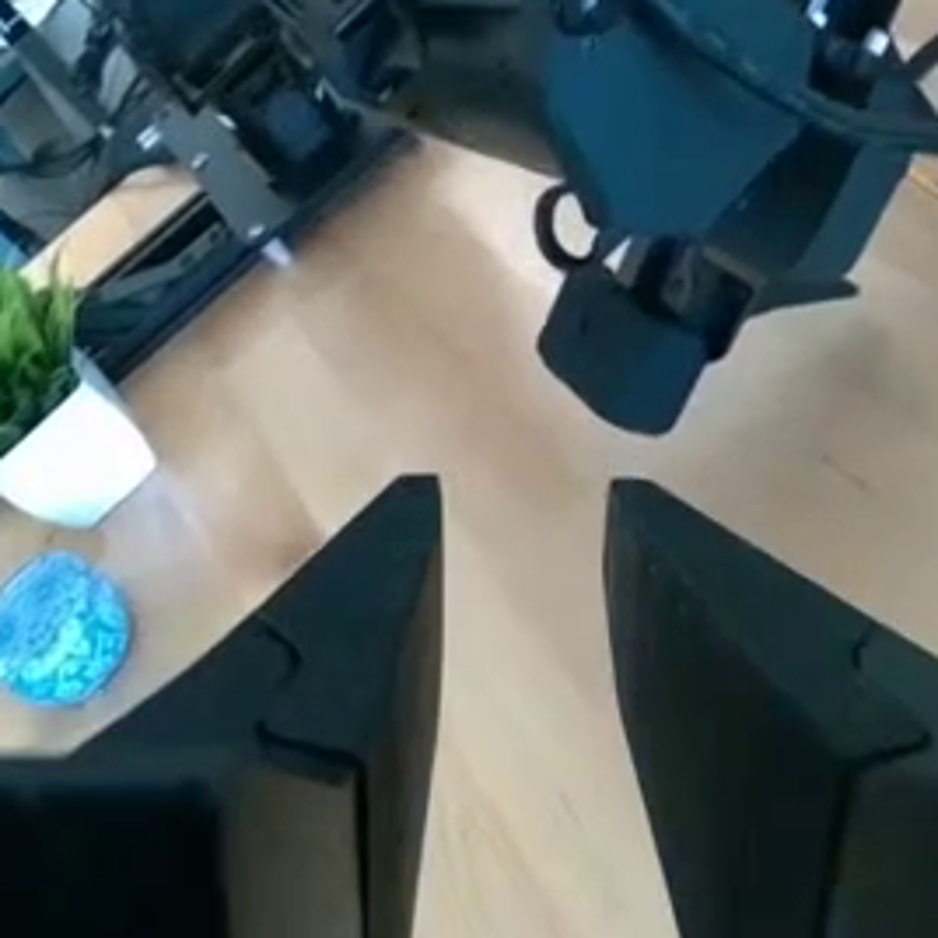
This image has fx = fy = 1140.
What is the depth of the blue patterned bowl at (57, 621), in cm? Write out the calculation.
True size ≈ 5.8 cm
Edges: (20, 693), (94, 570)
Size in pixels = √((94 − 20)² + (693 − 570)²) = 144 px
Depth = focal length × true size ÷ size in pixels = 1140 × 5.8 ÷ 144 = 45.9 cm
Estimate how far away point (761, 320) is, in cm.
43.9
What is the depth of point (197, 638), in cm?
48.7
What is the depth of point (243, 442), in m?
0.552
